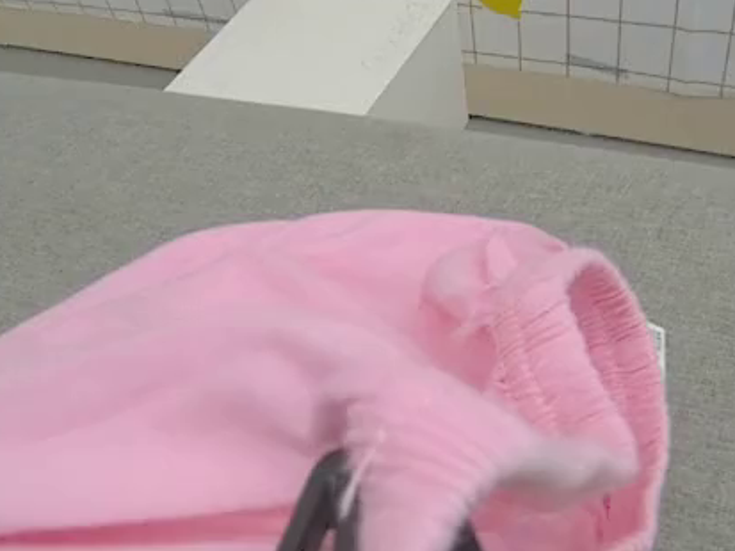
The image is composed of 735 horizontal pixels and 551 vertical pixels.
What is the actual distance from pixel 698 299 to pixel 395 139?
14.9 cm

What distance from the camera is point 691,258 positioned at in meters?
0.300

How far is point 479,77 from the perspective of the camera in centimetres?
86.9

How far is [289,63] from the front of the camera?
79.7 cm

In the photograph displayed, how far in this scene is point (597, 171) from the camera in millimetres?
348

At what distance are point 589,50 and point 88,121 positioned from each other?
50.4 cm

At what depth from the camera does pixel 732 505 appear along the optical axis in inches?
9.14

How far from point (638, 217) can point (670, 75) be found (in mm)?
498

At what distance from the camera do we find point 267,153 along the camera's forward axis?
15.08 inches

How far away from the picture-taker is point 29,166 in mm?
406

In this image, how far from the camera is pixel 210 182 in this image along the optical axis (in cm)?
37.4

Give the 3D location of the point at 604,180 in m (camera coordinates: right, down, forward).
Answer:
(0.089, -0.035, 0.342)

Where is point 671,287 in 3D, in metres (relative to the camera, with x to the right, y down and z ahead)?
(0.100, 0.005, 0.293)

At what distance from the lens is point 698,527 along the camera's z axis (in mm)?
230

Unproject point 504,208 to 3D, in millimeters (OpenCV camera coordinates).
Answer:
(51, -24, 333)
